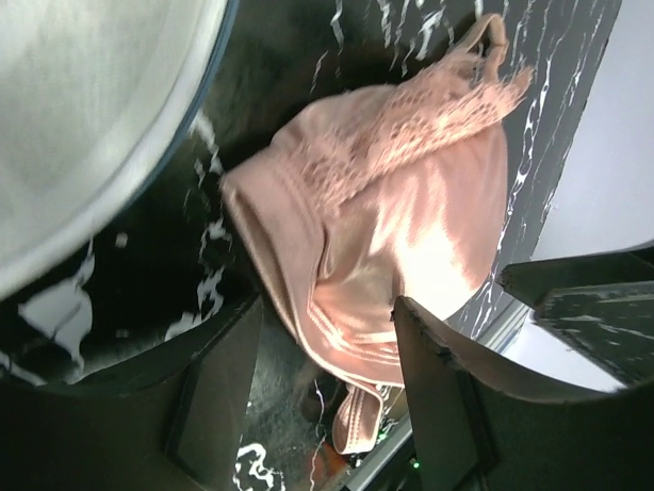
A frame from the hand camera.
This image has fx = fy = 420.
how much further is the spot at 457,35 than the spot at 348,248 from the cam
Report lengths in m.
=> 0.044 m
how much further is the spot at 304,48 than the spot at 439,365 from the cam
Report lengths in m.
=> 0.034 m
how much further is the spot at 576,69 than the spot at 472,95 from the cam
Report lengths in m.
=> 0.179 m
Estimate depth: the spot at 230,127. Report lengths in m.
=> 0.116 m
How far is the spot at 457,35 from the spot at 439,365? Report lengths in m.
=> 0.150 m
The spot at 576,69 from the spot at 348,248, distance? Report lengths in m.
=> 0.288 m
